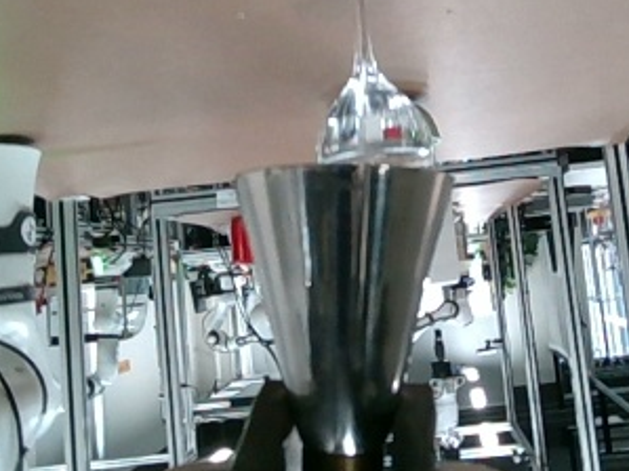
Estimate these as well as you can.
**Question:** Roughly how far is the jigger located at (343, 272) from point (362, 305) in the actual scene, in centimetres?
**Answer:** 0.7 cm

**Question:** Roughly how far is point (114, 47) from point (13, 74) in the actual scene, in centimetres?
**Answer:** 12.3 cm

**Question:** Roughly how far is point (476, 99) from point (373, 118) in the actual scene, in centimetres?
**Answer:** 62.5 cm

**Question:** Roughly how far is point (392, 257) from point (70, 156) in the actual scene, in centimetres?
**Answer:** 118.7 cm

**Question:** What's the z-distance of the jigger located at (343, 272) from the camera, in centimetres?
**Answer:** 13.2 cm

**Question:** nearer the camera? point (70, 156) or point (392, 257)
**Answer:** point (392, 257)

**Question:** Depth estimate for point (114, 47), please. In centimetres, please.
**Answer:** 71.5 cm

